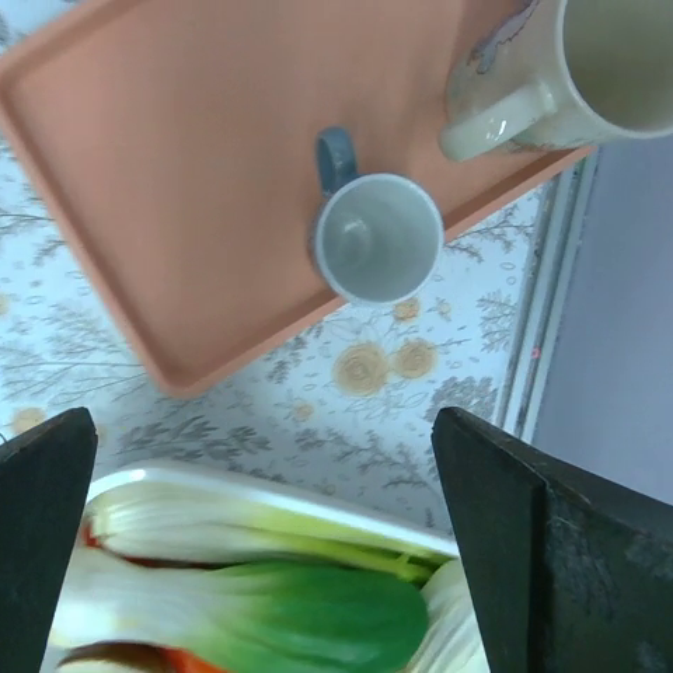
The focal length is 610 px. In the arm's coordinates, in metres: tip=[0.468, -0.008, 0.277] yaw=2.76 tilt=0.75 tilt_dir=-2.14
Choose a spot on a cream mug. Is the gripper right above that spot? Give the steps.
Cream mug: pixel (592, 63)
Where the gripper would land: (200, 315)
Error right in the image ≈ 0.217 m
Error up in the image ≈ 0.144 m
Image right, in the arm's axes = (cos(yaw), sin(yaw)) = (cos(2.76), sin(2.76)) = (-0.928, 0.372)
Image up, in the arm's axes = (-sin(yaw), cos(yaw)) = (-0.372, -0.928)
Move = error right × image right + error up × image up = 0.217 × (-0.928, 0.372) + 0.144 × (-0.372, -0.928) = (-0.255, -0.053) m
New position = tip + move = (0.468, -0.008) + (-0.255, -0.053) = (0.213, -0.061) m
Length of the move = √((-0.255)² + (-0.053)²) = 0.260 m
Lined up (within 0.02 m)? 0.260 ≥ 0.02, so no
